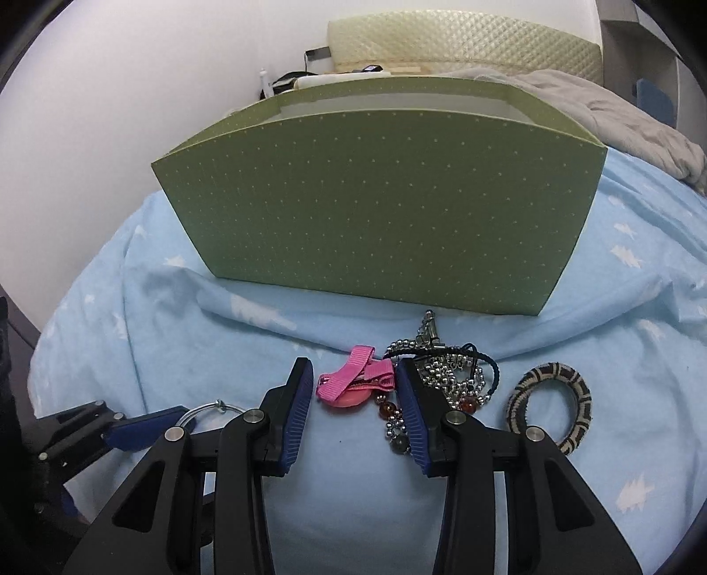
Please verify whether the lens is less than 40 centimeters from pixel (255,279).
yes
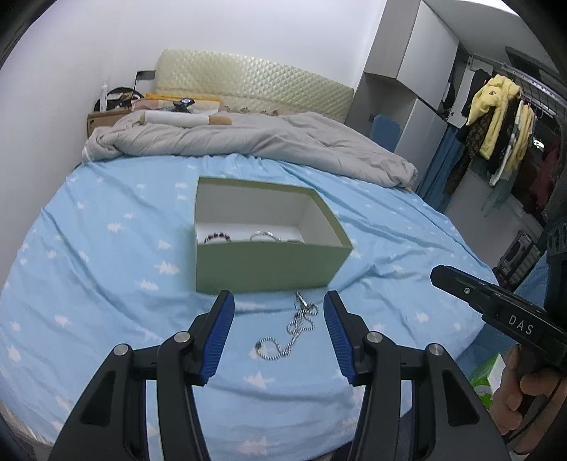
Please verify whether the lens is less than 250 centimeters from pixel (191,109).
yes
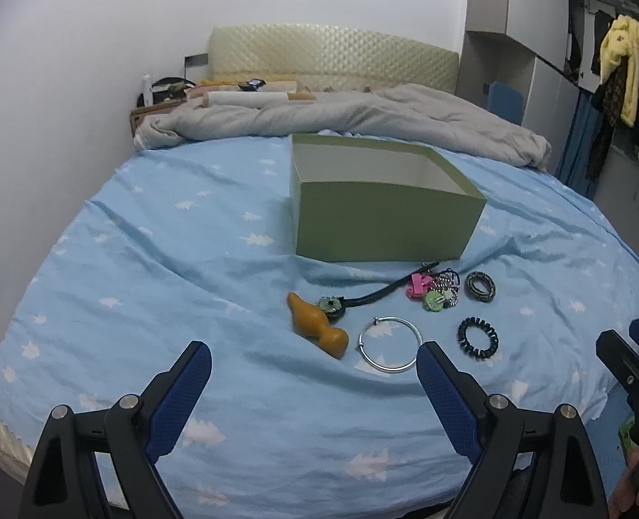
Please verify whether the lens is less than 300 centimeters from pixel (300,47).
yes
